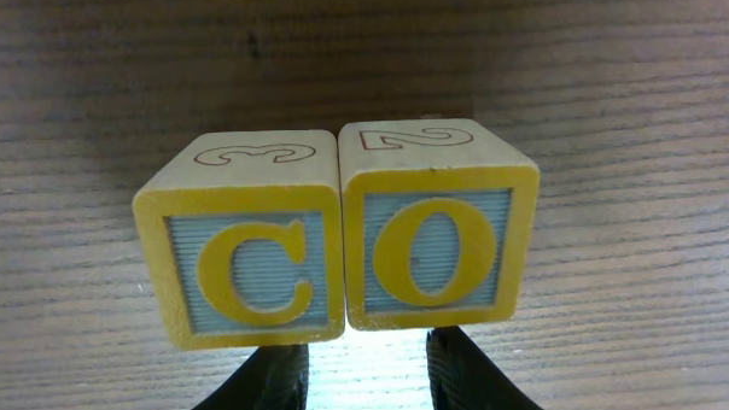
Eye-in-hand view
is pixel (576, 9) further away than 60 mm from cam
Reply YES or NO.
Answer:
YES.
Which is closer to where the photo was taken from, pixel (228, 203) or pixel (343, 74)?
Answer:
Pixel (228, 203).
How far from pixel (605, 86) is the wooden table located at (604, 57) (millimetres)?
Answer:
6 mm.
Taking 200 mm as the threshold, is pixel (605, 86) beyond it from the camera? Reply YES or NO.
Answer:
NO.
How far is the wooden table located at (604, 57) from me, looking through this camera (millimetres)?
Answer:
81 mm.
Find the distance between pixel (694, 24) and pixel (637, 83). (Unit: millimetres)
Answer:
15 mm.
